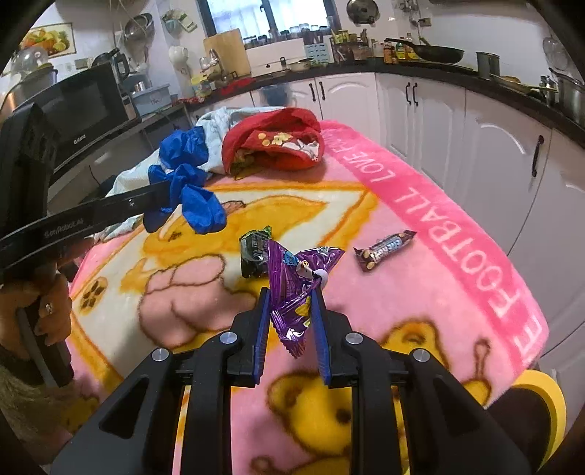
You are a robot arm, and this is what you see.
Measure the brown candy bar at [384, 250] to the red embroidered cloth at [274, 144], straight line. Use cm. 26 centimetres.
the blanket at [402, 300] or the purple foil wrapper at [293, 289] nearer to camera The purple foil wrapper.
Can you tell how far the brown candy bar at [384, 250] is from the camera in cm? 23 centimetres.
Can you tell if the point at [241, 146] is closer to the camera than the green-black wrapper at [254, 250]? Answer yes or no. No.
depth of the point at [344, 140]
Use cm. 51 centimetres.
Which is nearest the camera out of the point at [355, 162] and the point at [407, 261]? The point at [407, 261].
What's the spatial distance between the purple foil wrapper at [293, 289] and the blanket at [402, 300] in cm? 13 centimetres.
